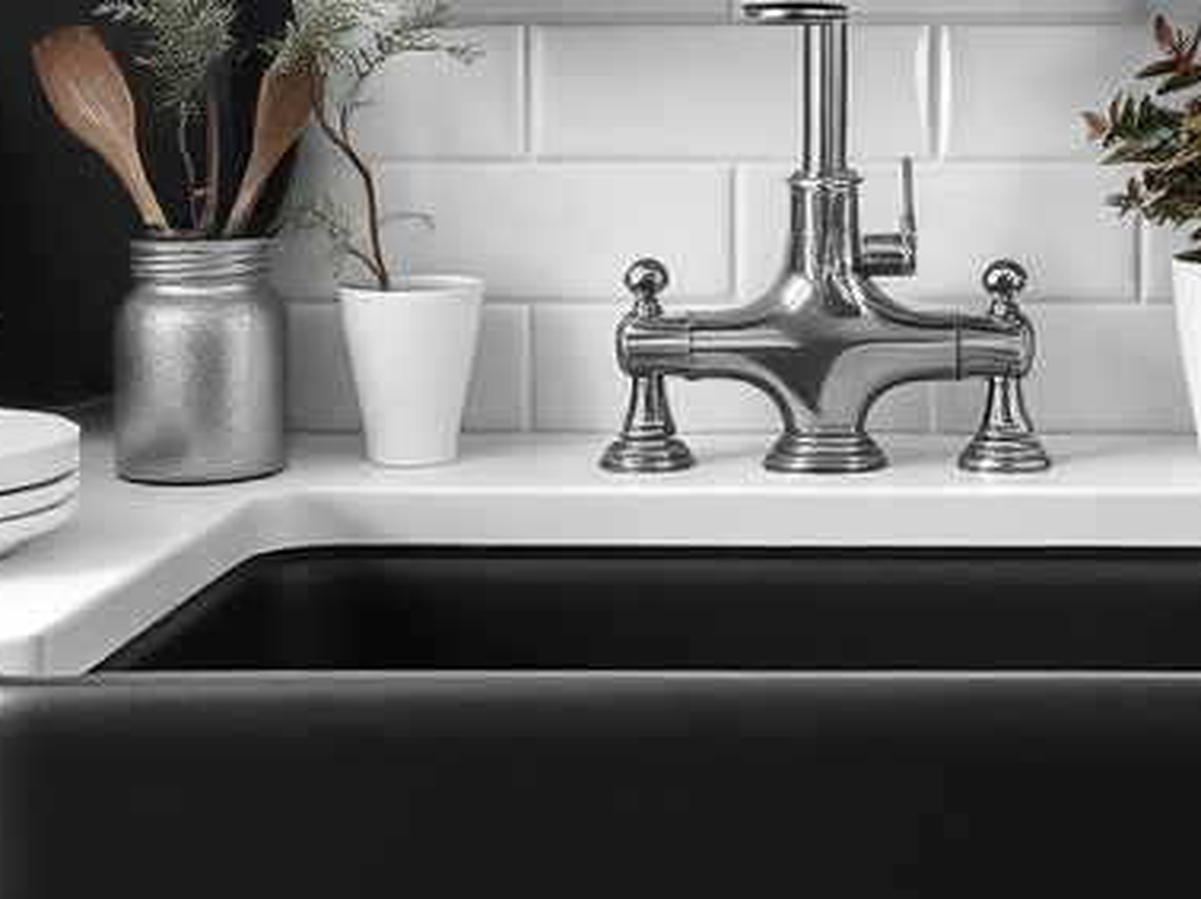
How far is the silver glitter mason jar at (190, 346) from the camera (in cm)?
153.1
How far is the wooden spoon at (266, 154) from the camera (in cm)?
158.0
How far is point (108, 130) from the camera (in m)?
1.56
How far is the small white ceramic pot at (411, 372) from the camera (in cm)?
157.0
